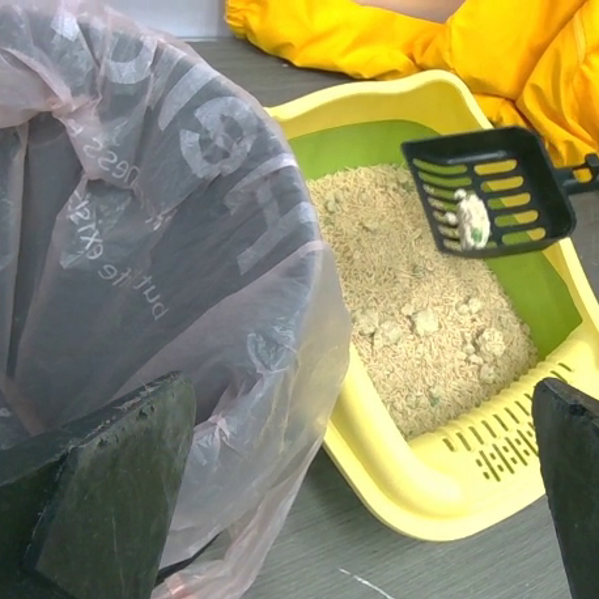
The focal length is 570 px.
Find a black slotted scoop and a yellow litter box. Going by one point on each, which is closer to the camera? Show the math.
Black slotted scoop: at (492, 164), depth: about 42.8 cm
Yellow litter box: at (446, 483), depth: about 36.7 cm
Depths: 36.7 < 42.8
Closer: yellow litter box
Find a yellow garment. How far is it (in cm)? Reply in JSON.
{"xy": [589, 71], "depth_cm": 65.5}
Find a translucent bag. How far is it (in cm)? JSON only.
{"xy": [72, 249], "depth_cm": 27.6}
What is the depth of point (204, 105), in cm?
25.2
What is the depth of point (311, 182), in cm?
55.2
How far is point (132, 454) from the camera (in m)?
0.11
